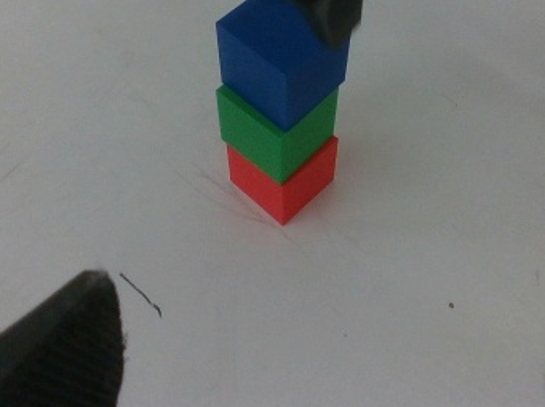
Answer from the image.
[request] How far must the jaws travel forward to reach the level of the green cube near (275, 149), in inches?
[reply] 10.9 inches.
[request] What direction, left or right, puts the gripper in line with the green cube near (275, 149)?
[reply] Left.
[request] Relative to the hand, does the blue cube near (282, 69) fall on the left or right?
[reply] Left.
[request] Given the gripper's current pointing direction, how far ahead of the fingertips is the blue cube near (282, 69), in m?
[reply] 0.241 metres.
